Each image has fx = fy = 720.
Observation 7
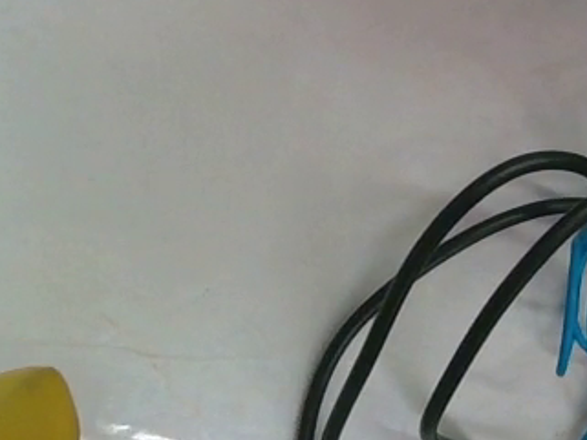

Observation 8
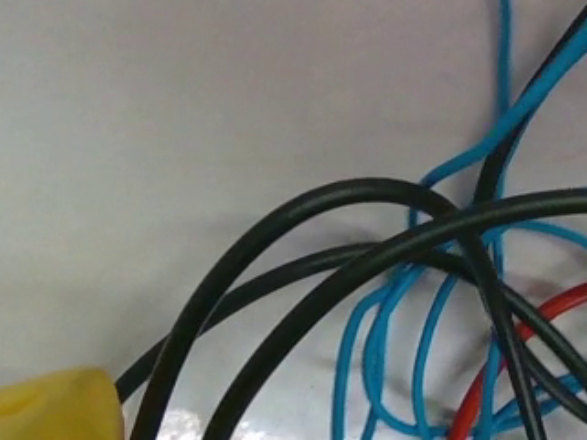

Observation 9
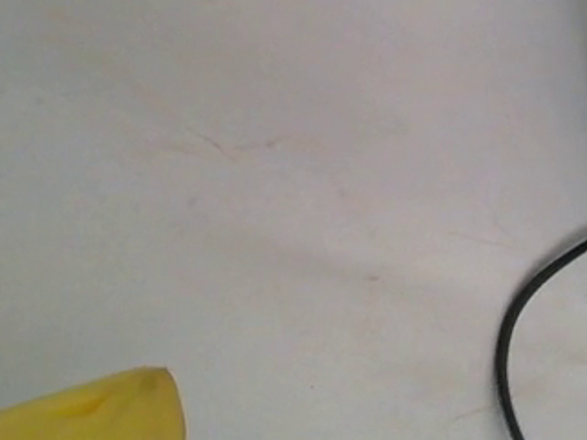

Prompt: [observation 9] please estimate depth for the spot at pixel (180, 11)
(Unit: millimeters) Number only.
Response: 158

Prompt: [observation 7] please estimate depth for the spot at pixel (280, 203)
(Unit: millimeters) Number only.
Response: 140

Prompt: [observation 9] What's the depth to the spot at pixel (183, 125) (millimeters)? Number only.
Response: 158

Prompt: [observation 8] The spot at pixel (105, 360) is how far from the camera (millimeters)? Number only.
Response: 123

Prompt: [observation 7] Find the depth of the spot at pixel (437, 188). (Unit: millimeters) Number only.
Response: 142

